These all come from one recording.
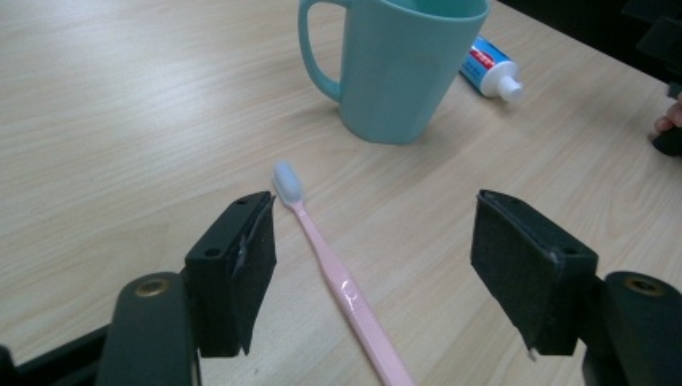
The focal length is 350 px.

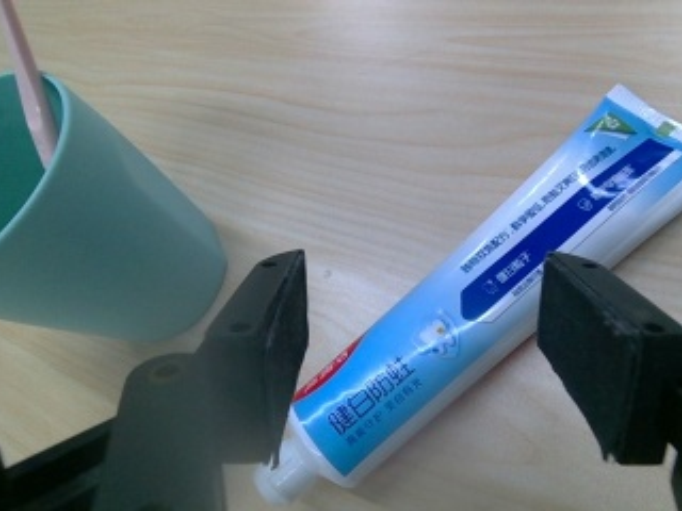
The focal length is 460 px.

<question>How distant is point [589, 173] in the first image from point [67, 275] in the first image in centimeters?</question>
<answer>36.3</answer>
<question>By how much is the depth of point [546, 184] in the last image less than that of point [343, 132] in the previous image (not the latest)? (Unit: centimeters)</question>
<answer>10.0</answer>
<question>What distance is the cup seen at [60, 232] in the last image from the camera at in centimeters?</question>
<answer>15.2</answer>
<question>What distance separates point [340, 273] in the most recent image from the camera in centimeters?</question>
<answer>21.1</answer>
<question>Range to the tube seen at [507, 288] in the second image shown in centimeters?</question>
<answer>15.3</answer>
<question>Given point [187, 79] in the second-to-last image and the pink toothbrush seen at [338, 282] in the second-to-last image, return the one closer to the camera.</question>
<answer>pink toothbrush seen at [338, 282] in the second-to-last image</answer>
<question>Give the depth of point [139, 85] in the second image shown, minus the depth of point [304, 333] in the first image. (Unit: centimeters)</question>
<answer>15.6</answer>
